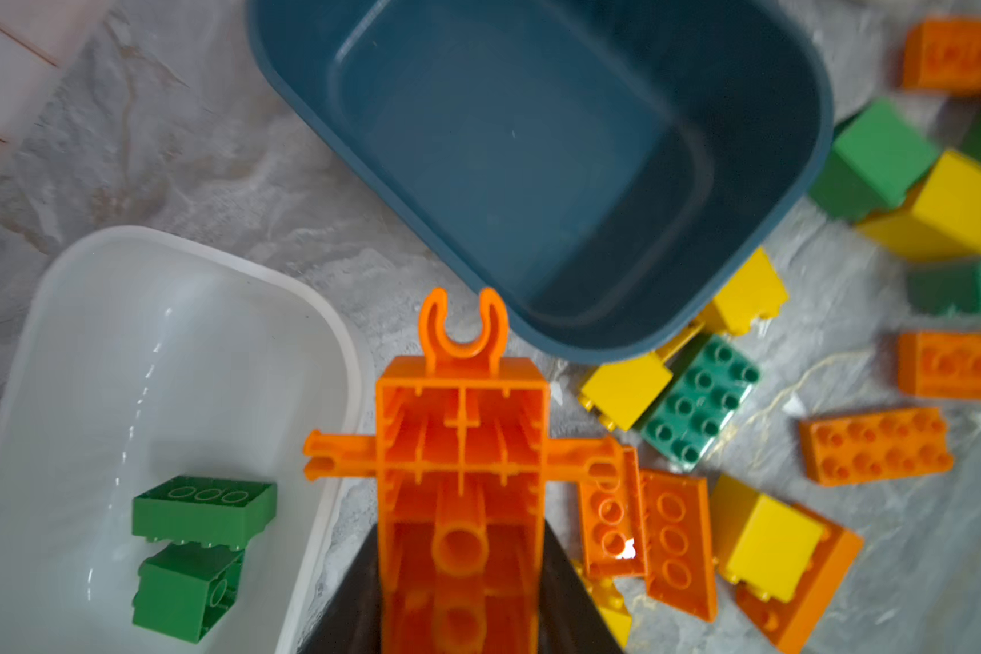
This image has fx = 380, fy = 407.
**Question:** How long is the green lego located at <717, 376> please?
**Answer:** Approximately 6.2 centimeters

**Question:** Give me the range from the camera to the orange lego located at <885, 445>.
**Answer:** Approximately 20.0 centimeters

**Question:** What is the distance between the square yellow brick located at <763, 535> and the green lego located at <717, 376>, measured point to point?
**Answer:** Approximately 7.2 centimeters

